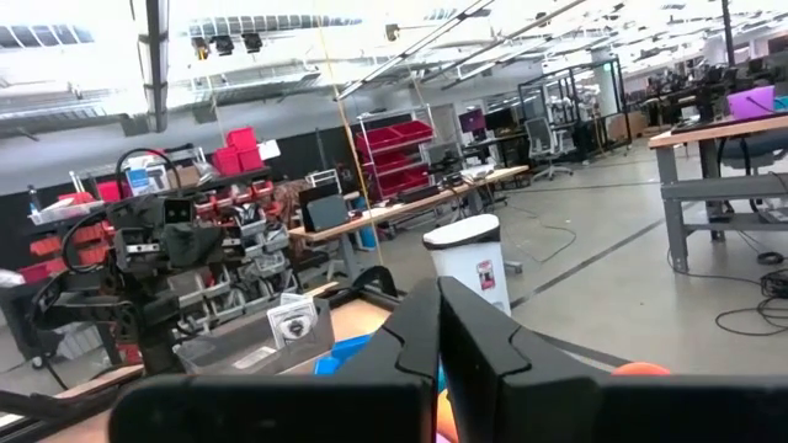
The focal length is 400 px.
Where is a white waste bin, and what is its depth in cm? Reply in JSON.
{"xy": [463, 244], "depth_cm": 219.0}
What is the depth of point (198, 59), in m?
4.208
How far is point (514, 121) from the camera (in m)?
5.499
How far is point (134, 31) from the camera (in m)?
3.566
